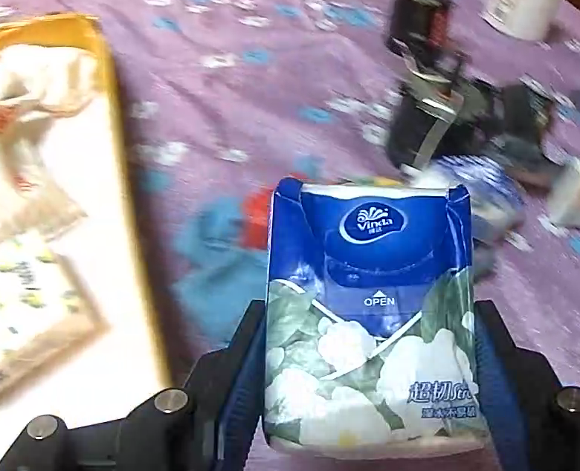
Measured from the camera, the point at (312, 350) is 0.10 metres away.
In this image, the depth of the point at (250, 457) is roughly 0.17 metres.
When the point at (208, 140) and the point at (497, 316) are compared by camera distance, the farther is the point at (208, 140).
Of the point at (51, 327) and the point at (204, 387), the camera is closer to the point at (204, 387).
